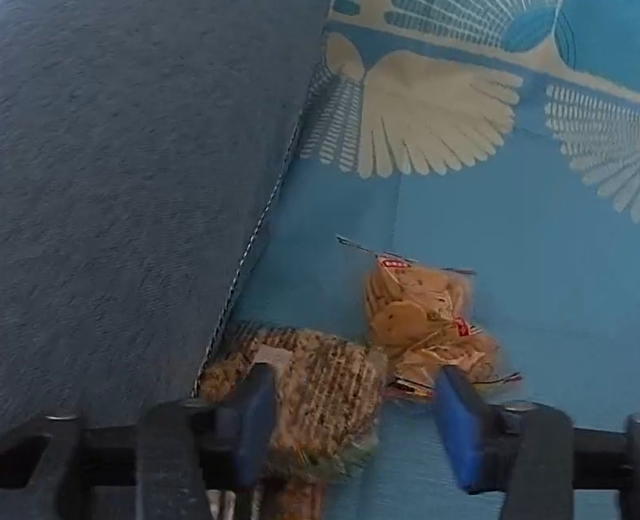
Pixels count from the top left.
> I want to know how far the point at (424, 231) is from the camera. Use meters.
I'd say 0.378 meters.
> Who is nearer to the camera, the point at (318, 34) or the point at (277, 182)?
The nearer one is the point at (277, 182).
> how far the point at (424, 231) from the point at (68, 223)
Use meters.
It comes to 0.266 meters.
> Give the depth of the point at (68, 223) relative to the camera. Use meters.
The depth is 0.148 meters.
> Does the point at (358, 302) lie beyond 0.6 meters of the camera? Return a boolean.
False
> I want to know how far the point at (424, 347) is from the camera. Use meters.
Maybe 0.278 meters.
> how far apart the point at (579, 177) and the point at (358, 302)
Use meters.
Best guess: 0.236 meters.
